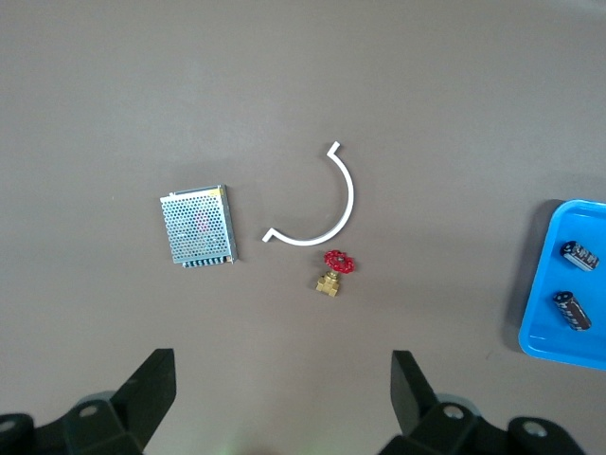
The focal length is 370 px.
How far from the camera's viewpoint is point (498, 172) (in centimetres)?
58.8

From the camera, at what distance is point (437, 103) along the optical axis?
1.894 feet

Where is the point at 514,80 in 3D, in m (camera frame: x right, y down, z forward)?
(0.325, -0.236, 0.566)

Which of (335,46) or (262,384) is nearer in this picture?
(335,46)

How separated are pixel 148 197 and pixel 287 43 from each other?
34.2 cm

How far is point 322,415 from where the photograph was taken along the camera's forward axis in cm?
66.7

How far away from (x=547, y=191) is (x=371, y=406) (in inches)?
18.63

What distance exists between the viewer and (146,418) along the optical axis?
125 mm

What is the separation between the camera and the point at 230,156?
0.607 metres

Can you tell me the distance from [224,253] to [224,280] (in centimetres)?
6.4

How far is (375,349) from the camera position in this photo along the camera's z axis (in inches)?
25.30

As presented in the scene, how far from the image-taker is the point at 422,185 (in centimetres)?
59.6

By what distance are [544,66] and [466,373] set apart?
518 millimetres

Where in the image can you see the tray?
(543, 283)

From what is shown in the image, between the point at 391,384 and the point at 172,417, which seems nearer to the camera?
the point at 391,384

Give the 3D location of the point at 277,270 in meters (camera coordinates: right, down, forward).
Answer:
(-0.048, 0.067, 0.631)

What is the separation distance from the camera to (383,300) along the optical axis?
62.8 centimetres
